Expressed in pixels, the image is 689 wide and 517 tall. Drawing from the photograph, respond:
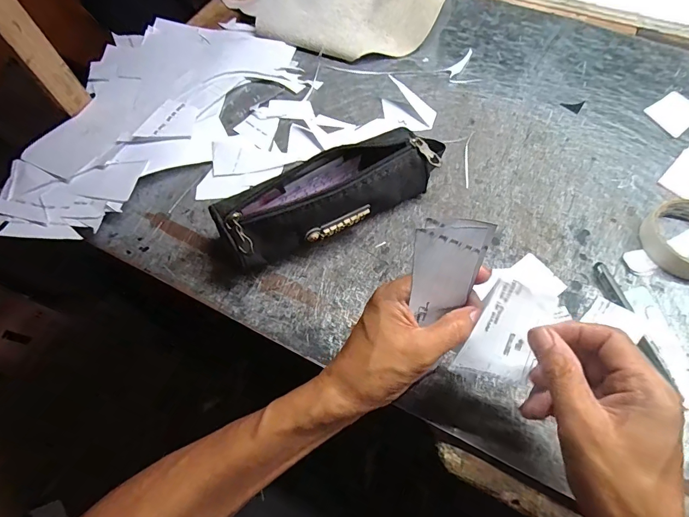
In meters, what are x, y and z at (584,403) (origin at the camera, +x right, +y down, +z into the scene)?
(0.139, 0.084, 0.230)

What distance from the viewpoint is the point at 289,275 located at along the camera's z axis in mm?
394

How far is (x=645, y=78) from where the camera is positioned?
53.4 centimetres

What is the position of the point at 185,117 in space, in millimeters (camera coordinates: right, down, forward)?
(-192, -170, 479)

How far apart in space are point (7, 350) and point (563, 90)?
1.533 meters

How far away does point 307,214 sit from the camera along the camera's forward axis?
361 mm

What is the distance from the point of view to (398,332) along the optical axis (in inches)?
10.66

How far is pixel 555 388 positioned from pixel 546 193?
0.885ft

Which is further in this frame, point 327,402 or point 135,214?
point 135,214

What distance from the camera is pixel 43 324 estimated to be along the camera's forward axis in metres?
1.263

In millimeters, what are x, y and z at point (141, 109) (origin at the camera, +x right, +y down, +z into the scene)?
(-255, -187, 498)

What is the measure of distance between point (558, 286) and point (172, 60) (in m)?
0.551

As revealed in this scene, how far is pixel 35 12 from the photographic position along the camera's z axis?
0.941 m

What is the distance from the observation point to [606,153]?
18.54 inches

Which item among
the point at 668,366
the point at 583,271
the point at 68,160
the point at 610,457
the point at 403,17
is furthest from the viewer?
the point at 403,17

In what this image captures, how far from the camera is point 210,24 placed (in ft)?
1.994

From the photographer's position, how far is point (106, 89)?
52.3cm

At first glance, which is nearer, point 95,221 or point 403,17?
point 95,221

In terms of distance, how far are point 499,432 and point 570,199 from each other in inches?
10.56

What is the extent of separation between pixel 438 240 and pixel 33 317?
1419mm

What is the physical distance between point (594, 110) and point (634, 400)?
416mm

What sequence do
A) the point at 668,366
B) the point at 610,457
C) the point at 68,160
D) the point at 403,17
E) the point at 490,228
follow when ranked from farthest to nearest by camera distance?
the point at 403,17, the point at 68,160, the point at 668,366, the point at 490,228, the point at 610,457

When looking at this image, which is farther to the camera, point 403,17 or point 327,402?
point 403,17
